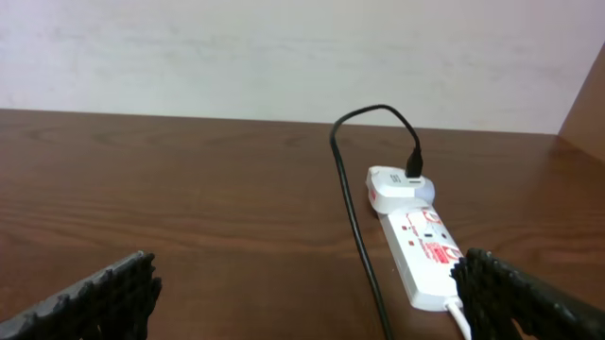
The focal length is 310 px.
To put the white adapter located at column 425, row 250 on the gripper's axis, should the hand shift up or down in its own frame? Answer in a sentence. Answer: In the end effector's frame, pointing straight at the white adapter located at column 425, row 250 requires the gripper to move down.
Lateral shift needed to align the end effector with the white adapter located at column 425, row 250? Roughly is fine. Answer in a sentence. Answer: The off-center distance of the white adapter located at column 425, row 250 from the gripper centerline is 12 cm to the right.
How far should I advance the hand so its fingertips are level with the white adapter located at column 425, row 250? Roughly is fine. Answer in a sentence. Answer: In the pointing direction, the distance still to close between the jaws and the white adapter located at column 425, row 250 is 17 cm.
